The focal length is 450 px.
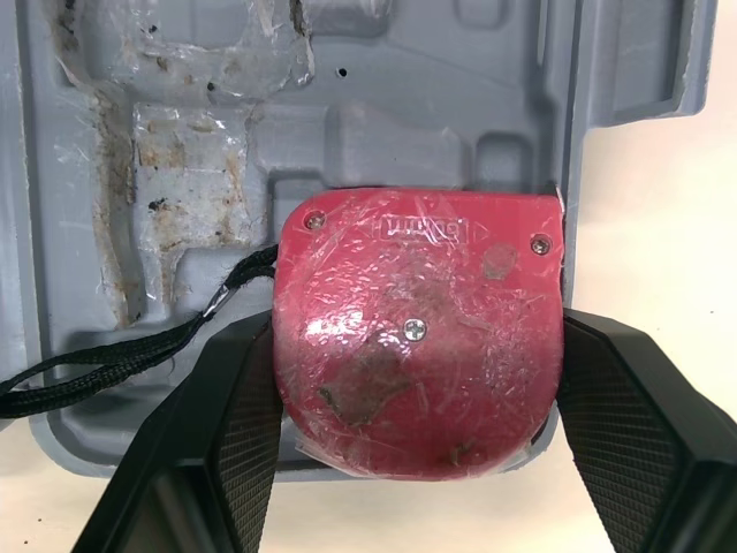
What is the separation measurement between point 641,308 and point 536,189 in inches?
1.94

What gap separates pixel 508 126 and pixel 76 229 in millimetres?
101

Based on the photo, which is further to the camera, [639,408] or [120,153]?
[120,153]

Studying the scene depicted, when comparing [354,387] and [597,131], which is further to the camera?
[597,131]

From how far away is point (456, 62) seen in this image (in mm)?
105

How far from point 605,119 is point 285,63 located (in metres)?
0.073

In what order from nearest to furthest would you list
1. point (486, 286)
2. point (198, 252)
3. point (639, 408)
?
point (639, 408), point (486, 286), point (198, 252)

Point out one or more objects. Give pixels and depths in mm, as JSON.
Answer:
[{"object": "red tape measure", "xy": [419, 323], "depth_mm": 85}]

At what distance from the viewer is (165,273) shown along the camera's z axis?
0.350ft

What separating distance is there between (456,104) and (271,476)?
0.088 metres

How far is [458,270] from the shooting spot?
87mm

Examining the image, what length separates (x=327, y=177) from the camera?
4.12 inches

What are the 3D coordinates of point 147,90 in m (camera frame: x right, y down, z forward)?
(-0.050, -0.042, 0.102)

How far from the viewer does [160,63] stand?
0.334ft

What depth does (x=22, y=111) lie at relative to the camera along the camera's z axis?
3.72 inches

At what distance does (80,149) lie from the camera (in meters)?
0.099

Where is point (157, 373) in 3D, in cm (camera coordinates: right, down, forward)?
(-5.1, 2.3, 10.8)

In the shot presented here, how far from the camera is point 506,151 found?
4.24 inches
